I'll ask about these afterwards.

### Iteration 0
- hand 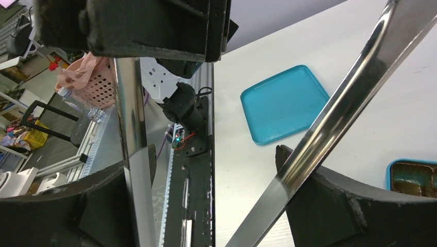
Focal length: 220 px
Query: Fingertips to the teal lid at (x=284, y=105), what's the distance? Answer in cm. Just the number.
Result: 41.3

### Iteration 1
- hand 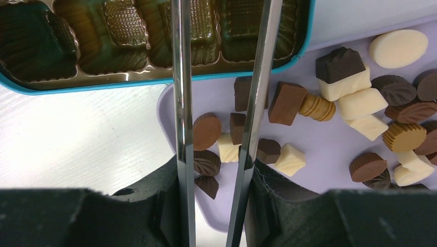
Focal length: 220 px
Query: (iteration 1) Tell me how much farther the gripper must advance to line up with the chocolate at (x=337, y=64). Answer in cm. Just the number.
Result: 5.1

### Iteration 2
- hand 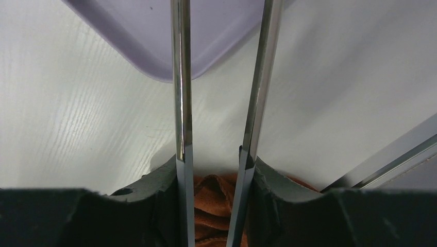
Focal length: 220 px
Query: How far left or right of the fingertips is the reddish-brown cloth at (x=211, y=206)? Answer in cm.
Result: 0.3 left
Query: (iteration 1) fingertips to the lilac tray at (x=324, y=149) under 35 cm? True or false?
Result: true
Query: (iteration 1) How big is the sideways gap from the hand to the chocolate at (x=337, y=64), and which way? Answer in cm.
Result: 8.7 right
